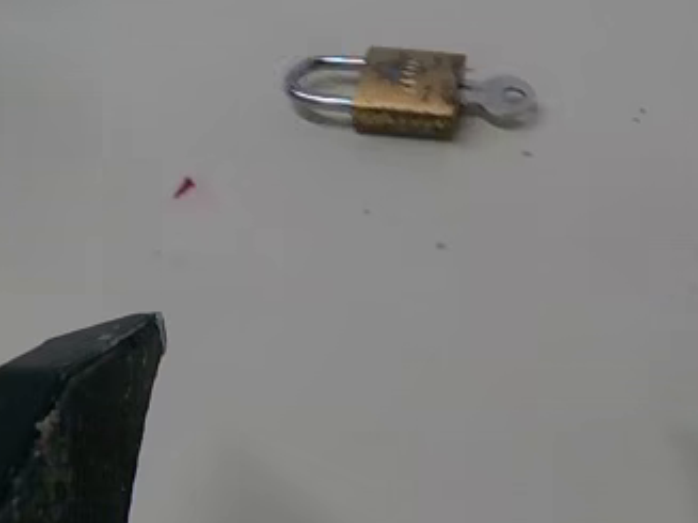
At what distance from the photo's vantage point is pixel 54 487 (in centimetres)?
7.0

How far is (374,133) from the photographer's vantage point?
185 millimetres

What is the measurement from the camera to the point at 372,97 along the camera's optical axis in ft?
0.593

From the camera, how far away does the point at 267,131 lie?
0.614ft

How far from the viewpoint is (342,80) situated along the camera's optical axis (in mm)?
195

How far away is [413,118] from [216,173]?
0.043m

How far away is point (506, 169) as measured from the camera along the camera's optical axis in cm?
17.7

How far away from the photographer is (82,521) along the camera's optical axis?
2.99 inches

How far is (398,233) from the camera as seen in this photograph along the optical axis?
167 millimetres

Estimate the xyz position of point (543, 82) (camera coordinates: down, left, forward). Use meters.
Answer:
(-0.041, -0.045, 0.193)

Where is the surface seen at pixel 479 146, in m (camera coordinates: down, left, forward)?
(-0.025, -0.028, 0.182)

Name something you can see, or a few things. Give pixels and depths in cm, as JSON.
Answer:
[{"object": "silver key", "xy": [504, 101], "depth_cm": 18.7}, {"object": "padlock", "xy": [408, 92], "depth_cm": 18.1}]
